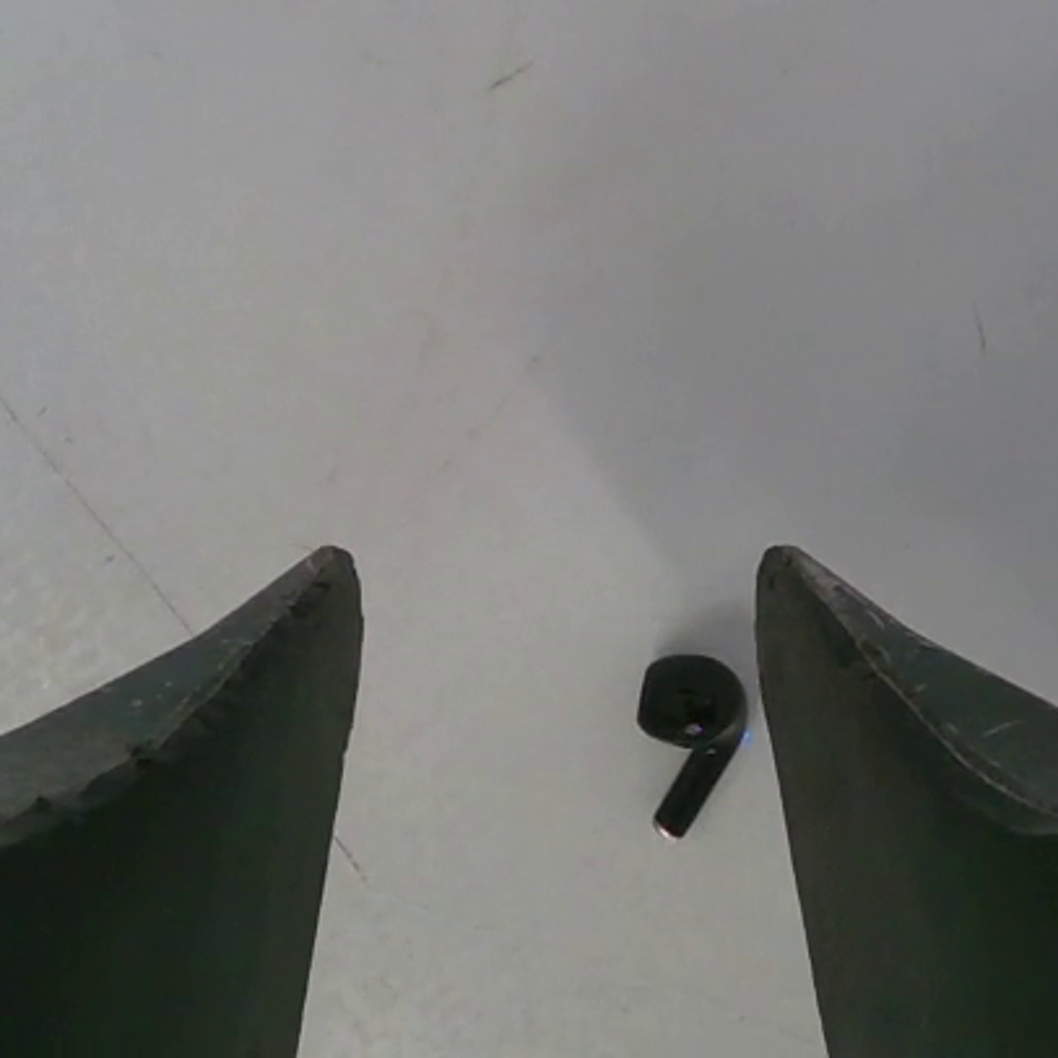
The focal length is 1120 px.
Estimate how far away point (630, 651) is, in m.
0.191
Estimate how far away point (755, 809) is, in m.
0.188
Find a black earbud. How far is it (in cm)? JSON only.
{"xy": [690, 687], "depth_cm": 18.4}
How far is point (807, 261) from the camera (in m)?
0.187
